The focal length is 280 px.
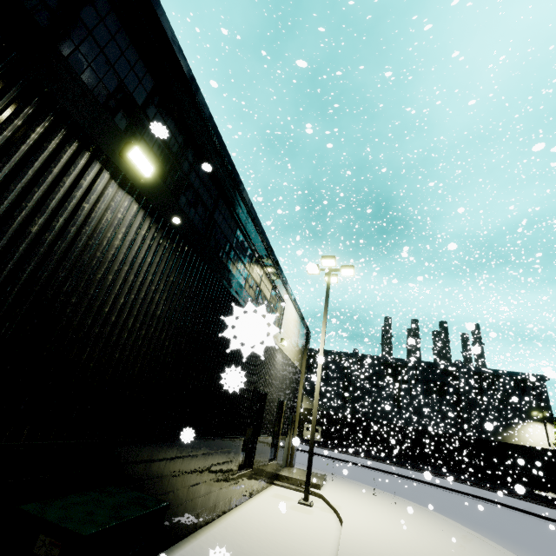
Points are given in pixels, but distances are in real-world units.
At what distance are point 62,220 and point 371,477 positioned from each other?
2522 cm

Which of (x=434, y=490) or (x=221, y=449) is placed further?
(x=434, y=490)

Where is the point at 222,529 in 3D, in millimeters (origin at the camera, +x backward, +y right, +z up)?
(-6746, -1339, -6103)

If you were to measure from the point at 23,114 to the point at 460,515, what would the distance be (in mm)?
21003

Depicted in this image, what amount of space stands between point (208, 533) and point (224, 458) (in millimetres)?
1541

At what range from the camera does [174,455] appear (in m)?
5.46

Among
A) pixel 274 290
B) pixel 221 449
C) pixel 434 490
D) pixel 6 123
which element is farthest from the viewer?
pixel 434 490

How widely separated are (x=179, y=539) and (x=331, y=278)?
11949 mm

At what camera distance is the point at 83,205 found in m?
3.51

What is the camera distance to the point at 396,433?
150 ft

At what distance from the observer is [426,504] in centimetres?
1500

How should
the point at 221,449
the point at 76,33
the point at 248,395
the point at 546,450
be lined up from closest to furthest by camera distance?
1. the point at 76,33
2. the point at 221,449
3. the point at 248,395
4. the point at 546,450

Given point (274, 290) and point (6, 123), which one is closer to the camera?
point (6, 123)

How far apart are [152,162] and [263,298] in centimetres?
652

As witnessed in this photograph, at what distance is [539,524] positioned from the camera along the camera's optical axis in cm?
1562

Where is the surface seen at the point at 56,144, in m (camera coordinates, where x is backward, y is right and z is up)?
(-3.17, -2.52, 1.52)

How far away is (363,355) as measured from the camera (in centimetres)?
5166

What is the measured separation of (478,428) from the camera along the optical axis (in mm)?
43031

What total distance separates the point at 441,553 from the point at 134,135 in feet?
39.1

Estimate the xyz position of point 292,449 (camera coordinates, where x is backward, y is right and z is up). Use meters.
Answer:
(-15.29, 0.79, -9.44)

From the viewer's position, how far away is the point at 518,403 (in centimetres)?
4381

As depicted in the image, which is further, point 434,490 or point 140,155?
point 434,490

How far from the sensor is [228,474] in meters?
7.87
